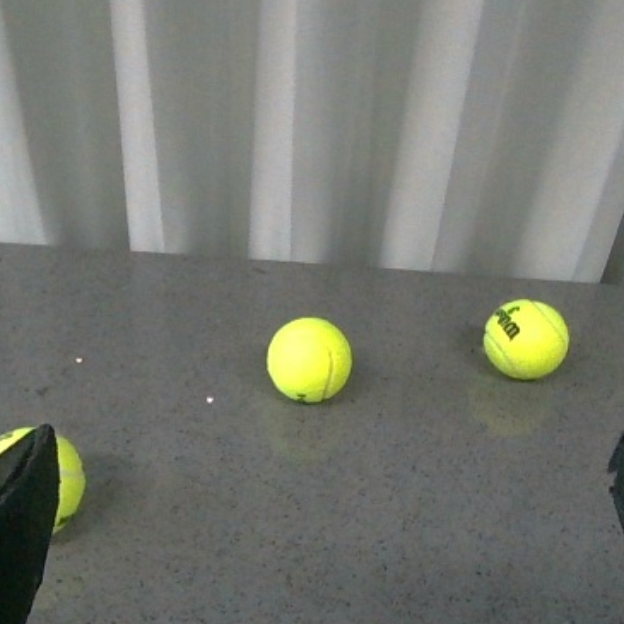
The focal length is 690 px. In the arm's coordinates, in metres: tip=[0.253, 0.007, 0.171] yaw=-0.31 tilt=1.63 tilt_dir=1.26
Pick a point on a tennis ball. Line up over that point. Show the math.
Tennis ball: pixel (308, 349)
Going straight down, the gripper lands: below the picture
Offset right in the picture: about 0.027 m
Offset up in the picture: about 0.374 m
Picture right, in the arm's axes = (cos(yaw), sin(yaw)) = (cos(-0.31), sin(-0.31)) = (0.952, -0.305)
Picture up, in the arm's axes = (-sin(yaw), cos(yaw)) = (0.305, 0.952)
Move = offset right * picture right + offset up * picture up = 0.027 * (0.952, -0.305) + 0.374 * (0.305, 0.952) = (0.140, 0.348) m
Goal = tip + move = (0.253, 0.007) + (0.140, 0.348) = (0.393, 0.355) m
Distance to move = sqrt(0.140^2 + 0.348^2) = 0.375 m
Lined up to begin with (within 0.02 m)? 0.375 >= 0.02, so no
